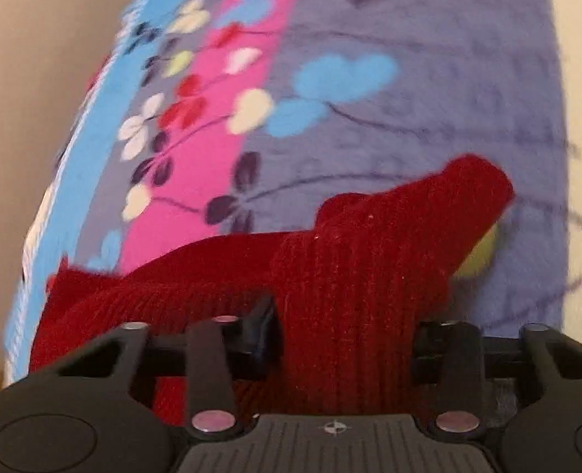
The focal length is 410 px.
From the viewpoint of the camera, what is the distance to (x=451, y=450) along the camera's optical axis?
5.1 centimetres

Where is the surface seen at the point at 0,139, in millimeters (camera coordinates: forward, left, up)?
(1041, 925, 278)

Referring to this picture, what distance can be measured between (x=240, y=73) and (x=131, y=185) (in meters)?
0.142

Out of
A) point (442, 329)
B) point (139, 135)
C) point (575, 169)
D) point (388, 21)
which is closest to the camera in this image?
point (442, 329)

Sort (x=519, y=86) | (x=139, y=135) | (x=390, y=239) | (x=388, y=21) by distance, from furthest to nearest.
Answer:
(x=139, y=135) → (x=388, y=21) → (x=519, y=86) → (x=390, y=239)

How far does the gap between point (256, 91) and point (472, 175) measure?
0.211 meters

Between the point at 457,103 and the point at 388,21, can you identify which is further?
the point at 388,21

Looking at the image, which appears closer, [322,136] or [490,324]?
[490,324]

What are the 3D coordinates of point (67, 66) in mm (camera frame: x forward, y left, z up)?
(1192, 787, 561)

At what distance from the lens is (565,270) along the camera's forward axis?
146 mm

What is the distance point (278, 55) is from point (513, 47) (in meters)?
0.178

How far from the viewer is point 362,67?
9.70 inches

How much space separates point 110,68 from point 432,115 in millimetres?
460

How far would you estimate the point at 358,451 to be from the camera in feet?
0.175

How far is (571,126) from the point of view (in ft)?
0.521

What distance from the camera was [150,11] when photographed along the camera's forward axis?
19.27 inches

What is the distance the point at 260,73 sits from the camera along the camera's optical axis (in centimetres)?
30.4

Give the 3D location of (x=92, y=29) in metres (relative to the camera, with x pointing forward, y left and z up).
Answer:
(1.235, 0.740, 0.721)

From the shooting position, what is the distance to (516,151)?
174 millimetres

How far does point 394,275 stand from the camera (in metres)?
0.108

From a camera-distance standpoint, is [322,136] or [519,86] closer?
[519,86]

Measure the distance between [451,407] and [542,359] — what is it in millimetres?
27

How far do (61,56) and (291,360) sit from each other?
1.468 metres
